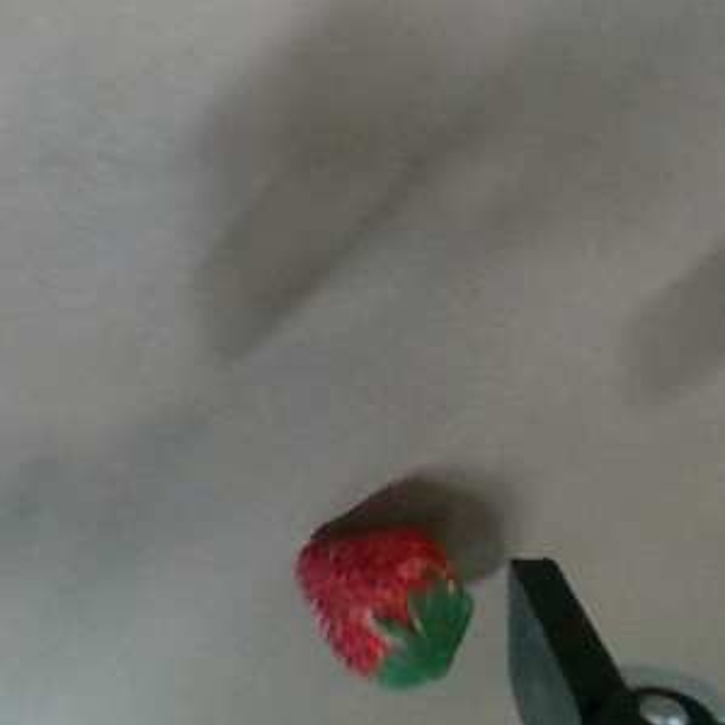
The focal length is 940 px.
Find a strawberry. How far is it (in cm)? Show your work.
Position in the image: (391, 604)
Edges: (349, 537), (435, 677)
Apparent size = sqrt((435 - 349)^2 + (677 - 537)^2) = 164 px
Actual size ≈ 3.2 cm
Distance from the camera = focal length * actual size / apparent size = 940 * 3.2 / 164 = 18.3 cm
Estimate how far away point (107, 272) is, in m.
0.183
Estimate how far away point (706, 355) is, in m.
0.171
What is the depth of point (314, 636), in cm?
21.2
